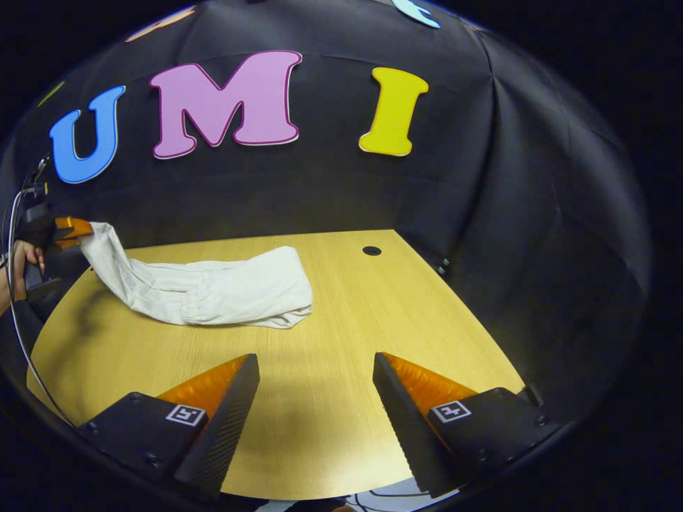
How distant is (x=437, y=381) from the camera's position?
0.099 m

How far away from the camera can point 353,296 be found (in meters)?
0.484

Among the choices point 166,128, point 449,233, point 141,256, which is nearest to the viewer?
point 166,128

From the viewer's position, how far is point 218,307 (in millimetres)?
369

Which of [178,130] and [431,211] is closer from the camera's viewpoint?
[178,130]

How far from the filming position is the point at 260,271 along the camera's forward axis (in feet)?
1.544

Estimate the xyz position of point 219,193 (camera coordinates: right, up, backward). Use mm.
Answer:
(-323, 195, -529)

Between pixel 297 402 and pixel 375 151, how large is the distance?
64.5 centimetres

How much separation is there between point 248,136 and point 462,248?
0.786 m

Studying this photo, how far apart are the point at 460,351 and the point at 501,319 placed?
1.336 feet

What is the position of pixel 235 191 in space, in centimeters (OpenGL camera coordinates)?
(-27.9, 19.9, -53.9)

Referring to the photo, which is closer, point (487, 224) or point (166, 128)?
point (166, 128)

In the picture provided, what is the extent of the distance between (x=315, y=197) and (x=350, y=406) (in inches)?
22.26

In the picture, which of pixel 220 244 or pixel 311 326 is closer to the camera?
pixel 311 326

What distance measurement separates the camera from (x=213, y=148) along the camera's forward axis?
42.9 centimetres

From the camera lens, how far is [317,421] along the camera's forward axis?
9.40 inches

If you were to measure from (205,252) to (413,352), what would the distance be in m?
0.612

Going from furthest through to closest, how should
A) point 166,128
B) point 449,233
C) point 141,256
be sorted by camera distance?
point 449,233 > point 141,256 > point 166,128

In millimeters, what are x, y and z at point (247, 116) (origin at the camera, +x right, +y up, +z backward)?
(-199, 364, -392)

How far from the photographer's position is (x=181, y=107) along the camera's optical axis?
0.312 metres

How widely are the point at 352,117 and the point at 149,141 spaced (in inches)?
20.35

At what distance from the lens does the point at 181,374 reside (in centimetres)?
26.0

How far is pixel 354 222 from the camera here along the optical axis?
2.349 feet
